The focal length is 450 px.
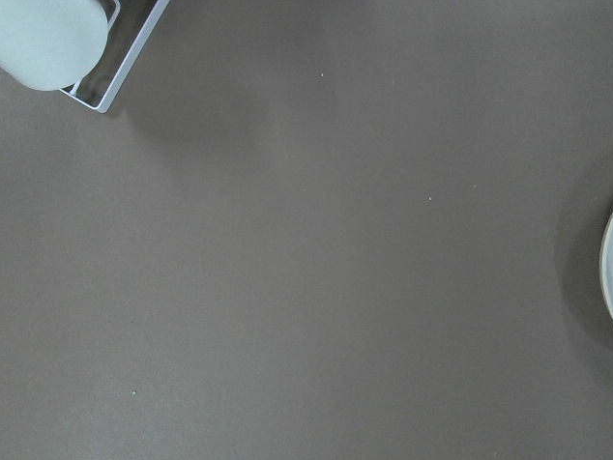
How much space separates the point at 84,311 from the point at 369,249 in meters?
0.252

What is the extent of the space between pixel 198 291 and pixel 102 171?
0.130m

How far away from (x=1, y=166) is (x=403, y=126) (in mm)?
344

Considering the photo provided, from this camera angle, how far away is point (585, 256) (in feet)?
1.254

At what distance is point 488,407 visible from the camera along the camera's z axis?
390 mm

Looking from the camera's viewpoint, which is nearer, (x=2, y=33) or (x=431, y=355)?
(x=2, y=33)

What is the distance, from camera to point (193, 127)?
14.96 inches

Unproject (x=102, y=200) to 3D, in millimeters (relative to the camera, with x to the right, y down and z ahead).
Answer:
(-174, -25, 384)

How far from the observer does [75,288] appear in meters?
0.388

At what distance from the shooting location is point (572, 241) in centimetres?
38.2

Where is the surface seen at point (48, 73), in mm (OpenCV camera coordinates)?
(-160, -97, 280)

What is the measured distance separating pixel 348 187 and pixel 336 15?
14.3 centimetres

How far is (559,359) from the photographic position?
0.387 metres

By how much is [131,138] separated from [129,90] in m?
0.040

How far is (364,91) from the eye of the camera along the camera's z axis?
0.377 metres

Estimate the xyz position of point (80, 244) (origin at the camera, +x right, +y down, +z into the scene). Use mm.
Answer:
(-194, 12, 386)

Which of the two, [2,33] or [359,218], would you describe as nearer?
[2,33]

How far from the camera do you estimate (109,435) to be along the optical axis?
39.4 centimetres

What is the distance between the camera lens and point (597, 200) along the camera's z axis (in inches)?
14.95

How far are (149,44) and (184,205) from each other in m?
0.137

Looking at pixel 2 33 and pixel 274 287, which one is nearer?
pixel 2 33
